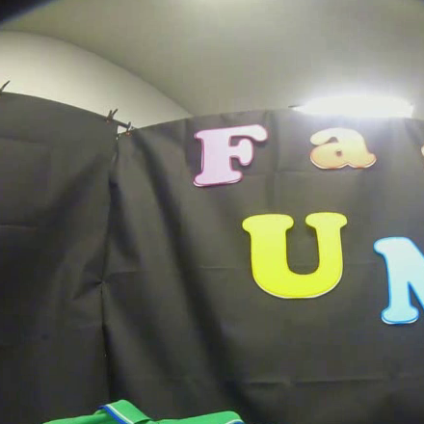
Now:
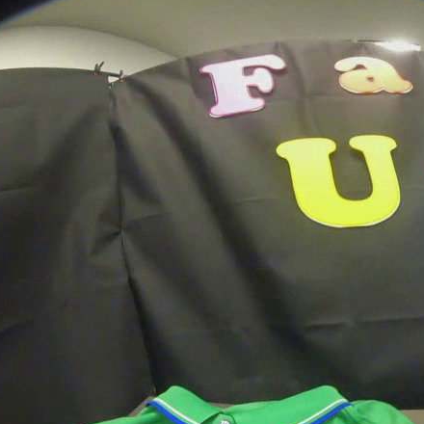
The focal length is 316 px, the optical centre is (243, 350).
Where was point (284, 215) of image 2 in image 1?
[240, 284]
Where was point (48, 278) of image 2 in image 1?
[36, 312]
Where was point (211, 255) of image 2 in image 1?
[174, 313]
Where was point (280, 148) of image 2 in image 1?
[246, 222]
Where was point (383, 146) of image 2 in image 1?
[334, 224]
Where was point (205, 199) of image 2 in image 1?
[177, 263]
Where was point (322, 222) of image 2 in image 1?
[271, 292]
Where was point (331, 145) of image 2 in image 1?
[289, 221]
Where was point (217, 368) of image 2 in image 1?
[166, 412]
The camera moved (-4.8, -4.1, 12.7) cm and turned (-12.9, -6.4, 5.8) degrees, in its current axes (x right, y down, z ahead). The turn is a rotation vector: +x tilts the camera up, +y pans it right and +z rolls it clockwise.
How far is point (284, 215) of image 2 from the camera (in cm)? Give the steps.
In image 1: (240, 284)
Lens distortion: too large to triangulate
Depth by eye ≈ 75.6 cm
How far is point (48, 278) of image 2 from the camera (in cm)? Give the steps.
In image 1: (36, 312)
Lens distortion: too large to triangulate
Depth by eye ≈ 62.6 cm
